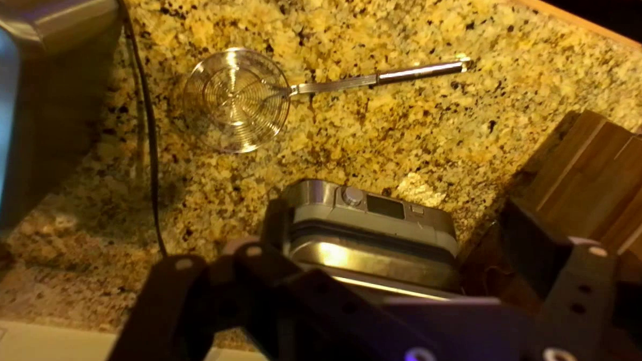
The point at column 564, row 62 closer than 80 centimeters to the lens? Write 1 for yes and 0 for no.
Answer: 1
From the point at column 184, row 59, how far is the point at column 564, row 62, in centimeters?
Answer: 53 centimeters
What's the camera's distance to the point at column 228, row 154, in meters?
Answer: 0.60 meters
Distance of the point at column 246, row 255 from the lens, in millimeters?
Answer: 113 millimeters
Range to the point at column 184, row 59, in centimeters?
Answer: 52 centimeters
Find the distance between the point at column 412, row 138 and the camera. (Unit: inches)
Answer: 24 inches
